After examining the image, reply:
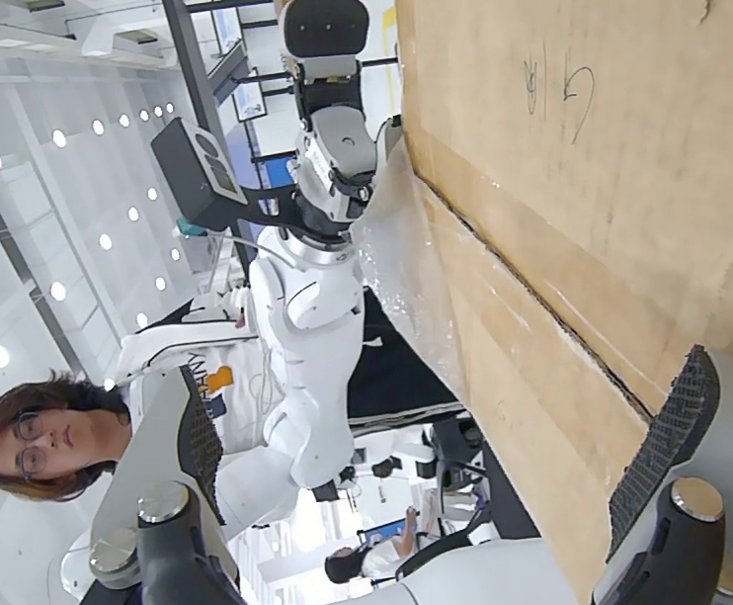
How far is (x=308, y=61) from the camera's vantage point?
0.321m

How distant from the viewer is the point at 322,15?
310mm

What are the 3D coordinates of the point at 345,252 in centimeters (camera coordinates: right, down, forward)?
(-2.2, -4.1, 40.9)

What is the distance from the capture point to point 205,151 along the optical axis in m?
0.318

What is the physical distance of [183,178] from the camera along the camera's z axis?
12.20 inches

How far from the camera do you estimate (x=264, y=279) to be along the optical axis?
1.522 feet

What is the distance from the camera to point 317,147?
1.116 ft

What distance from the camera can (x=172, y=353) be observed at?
93.3 centimetres

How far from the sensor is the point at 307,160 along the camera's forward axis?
35.6 cm

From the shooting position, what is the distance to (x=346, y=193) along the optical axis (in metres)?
0.332
